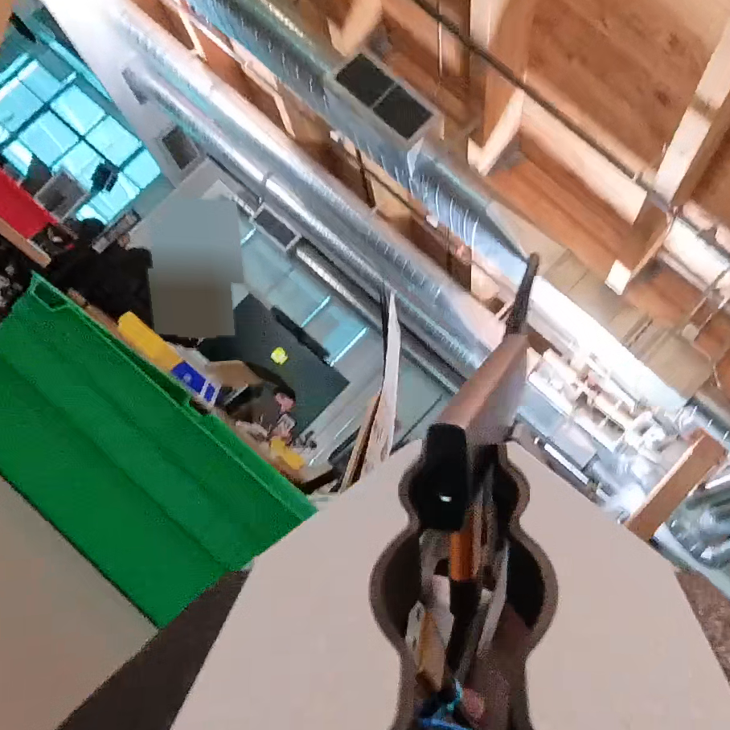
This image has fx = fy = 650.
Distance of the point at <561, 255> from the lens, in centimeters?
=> 406.9 cm.
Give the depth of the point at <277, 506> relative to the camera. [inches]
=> 14.4 in.
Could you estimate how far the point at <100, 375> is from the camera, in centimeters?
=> 41.8 cm.
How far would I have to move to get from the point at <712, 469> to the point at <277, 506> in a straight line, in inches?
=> 172.6 in.
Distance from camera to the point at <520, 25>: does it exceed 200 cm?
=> Yes.
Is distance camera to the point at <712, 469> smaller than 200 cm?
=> No.
